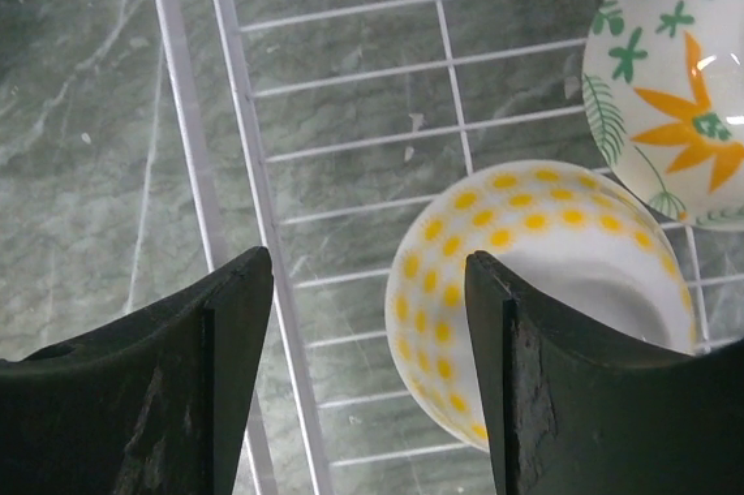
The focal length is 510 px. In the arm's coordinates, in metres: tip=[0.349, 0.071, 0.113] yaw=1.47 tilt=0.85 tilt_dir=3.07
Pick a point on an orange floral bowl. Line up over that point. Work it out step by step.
Orange floral bowl: pixel (688, 57)
Where the gripper would land: (389, 224)
Offset right in the picture ≈ 0.100 m
Offset up in the picture ≈ 0.062 m
Picture right, in the arm's axes = (cos(yaw), sin(yaw)) = (cos(1.47), sin(1.47)) = (0.101, 0.995)
Picture up, in the arm's axes = (-sin(yaw), cos(yaw)) = (-0.995, 0.101)
Move = offset right · picture right + offset up · picture up = 0.100 · (0.101, 0.995) + 0.062 · (-0.995, 0.101) = (-0.052, 0.106) m
New position = tip + move = (0.349, 0.071) + (-0.052, 0.106) = (0.297, 0.177) m
Distance to move = √((-0.052)² + 0.106²) = 0.118 m
Already lined up (within 0.02 m)? 0.118 ≥ 0.02, so no
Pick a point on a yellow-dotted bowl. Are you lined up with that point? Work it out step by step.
Yellow-dotted bowl: pixel (558, 222)
Where the gripper would land: (389, 224)
Offset right in the picture ≈ 0.057 m
Offset up in the picture ≈ 0.009 m
Picture right, in the arm's axes = (cos(yaw), sin(yaw)) = (cos(1.47), sin(1.47)) = (0.101, 0.995)
Picture up, in the arm's axes = (-sin(yaw), cos(yaw)) = (-0.995, 0.101)
Move = offset right · picture right + offset up · picture up = 0.057 · (0.101, 0.995) + 0.009 · (-0.995, 0.101) = (-0.003, 0.058) m
New position = tip + move = (0.349, 0.071) + (-0.003, 0.058) = (0.346, 0.129) m
Distance to move = √((-0.003)² + 0.058²) = 0.058 m
Lined up (within 0.02 m)? 0.058 ≥ 0.02, so no
